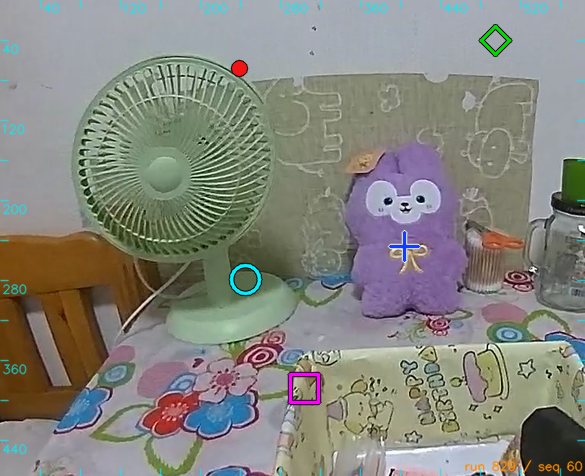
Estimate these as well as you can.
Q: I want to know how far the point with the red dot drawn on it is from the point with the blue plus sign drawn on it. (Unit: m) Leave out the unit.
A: 0.34
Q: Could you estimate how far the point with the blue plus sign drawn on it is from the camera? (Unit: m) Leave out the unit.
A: 0.57
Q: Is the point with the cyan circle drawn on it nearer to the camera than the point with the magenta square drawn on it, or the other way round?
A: point with the magenta square drawn on it
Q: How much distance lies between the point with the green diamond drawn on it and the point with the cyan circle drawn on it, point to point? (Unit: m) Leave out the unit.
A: 0.47
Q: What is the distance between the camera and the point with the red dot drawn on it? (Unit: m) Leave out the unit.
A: 0.67
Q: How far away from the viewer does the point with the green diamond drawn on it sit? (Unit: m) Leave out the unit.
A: 0.60
